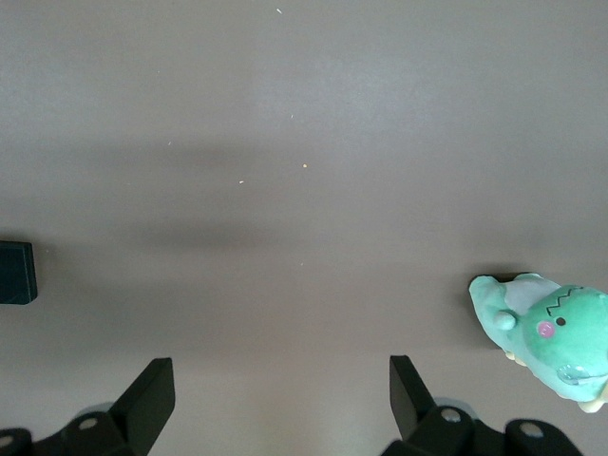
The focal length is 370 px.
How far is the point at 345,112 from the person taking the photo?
17.66 inches

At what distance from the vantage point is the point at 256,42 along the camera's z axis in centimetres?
42.3

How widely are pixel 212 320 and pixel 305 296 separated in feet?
0.446

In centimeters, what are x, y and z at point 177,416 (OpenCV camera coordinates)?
(-19.8, 28.8, 56.1)

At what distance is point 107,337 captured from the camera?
51.8cm

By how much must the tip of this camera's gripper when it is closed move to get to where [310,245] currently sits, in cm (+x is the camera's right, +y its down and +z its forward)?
(1.6, -3.8, 33.1)

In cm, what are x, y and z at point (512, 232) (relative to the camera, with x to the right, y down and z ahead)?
(28.4, 0.4, 50.3)

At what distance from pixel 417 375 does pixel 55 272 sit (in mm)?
519

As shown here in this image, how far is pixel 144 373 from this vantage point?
136 millimetres

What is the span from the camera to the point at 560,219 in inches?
19.74

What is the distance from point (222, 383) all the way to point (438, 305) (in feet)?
1.112

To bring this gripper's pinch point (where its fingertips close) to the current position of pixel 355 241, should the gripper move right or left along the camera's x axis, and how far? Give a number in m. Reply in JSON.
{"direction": "right", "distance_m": 0.078}

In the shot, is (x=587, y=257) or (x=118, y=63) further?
(x=587, y=257)

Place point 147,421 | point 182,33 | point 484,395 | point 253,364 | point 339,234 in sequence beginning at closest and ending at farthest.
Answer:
point 147,421
point 182,33
point 339,234
point 253,364
point 484,395

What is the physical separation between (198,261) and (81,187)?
171 mm

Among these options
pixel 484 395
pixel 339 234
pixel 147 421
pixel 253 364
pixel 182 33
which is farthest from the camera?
pixel 484 395

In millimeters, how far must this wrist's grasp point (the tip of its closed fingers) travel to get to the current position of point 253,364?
409

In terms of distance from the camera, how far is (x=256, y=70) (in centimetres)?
43.1

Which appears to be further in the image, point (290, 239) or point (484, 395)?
point (484, 395)

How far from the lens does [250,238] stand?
0.488 metres

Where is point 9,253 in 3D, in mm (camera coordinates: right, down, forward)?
(-376, 30, 461)

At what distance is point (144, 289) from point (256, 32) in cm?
35.8

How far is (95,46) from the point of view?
0.415 m

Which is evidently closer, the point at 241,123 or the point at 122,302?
the point at 241,123

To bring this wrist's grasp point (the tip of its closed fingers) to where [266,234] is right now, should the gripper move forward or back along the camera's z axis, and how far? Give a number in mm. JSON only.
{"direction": "forward", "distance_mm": 324}

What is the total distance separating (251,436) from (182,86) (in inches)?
20.54

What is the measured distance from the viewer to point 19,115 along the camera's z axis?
0.431m
